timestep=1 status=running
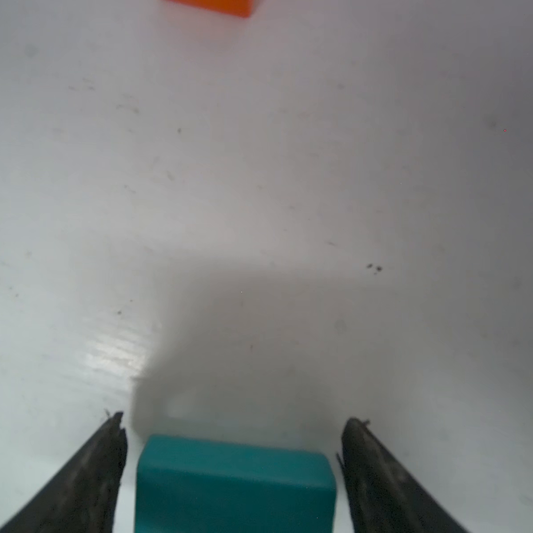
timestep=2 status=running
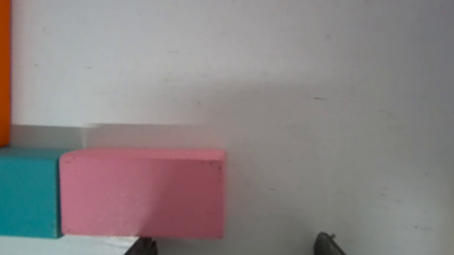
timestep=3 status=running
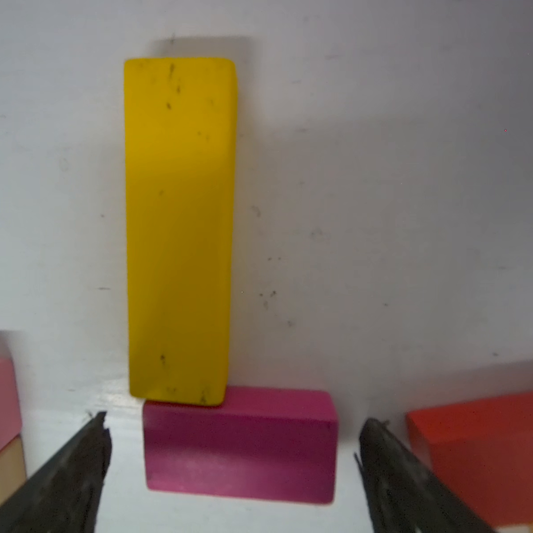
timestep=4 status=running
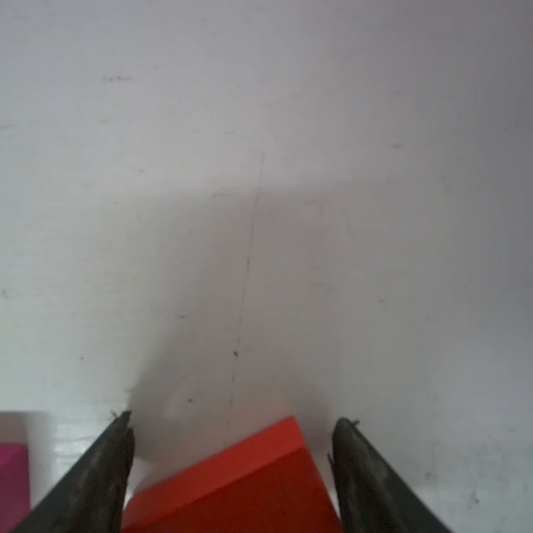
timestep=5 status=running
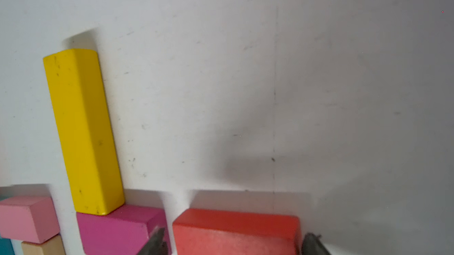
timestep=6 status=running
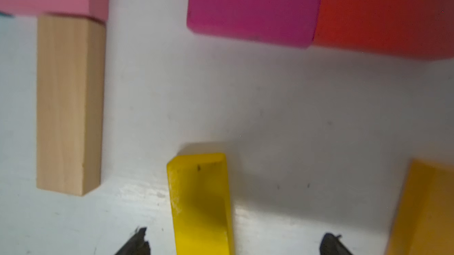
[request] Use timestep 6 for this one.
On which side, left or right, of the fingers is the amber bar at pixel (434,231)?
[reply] Hmm, right.
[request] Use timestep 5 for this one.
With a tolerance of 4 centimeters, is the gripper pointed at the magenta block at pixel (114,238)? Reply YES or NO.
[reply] NO.
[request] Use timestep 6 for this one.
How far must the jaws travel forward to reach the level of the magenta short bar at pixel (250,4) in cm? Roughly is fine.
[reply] 6 centimeters from the fingertips.
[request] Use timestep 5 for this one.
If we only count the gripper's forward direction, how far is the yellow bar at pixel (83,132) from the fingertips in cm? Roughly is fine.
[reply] The yellow bar at pixel (83,132) is 5 centimeters ahead.
